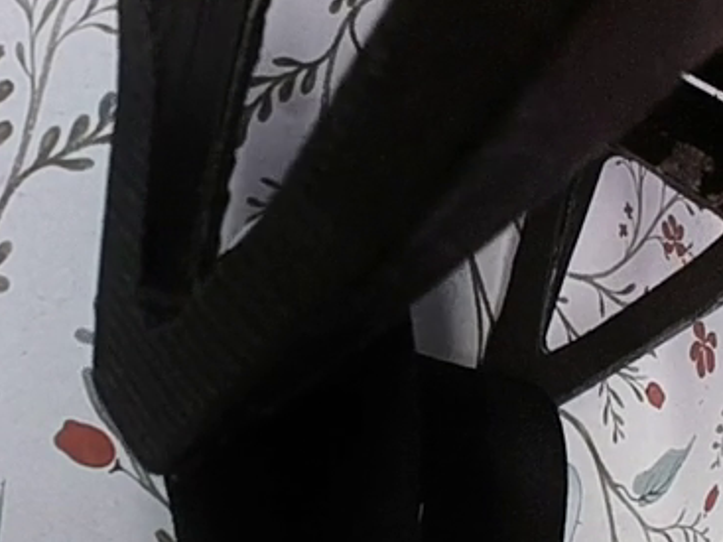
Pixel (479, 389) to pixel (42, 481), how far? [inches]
about 3.0 inches
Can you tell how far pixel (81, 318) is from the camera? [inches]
about 4.1 inches
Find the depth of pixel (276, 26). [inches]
about 5.1 inches
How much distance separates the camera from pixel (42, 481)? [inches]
about 3.9 inches
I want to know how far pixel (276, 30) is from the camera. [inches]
about 5.1 inches
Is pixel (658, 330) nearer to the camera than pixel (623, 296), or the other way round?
pixel (658, 330)
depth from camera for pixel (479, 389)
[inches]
about 4.6 inches
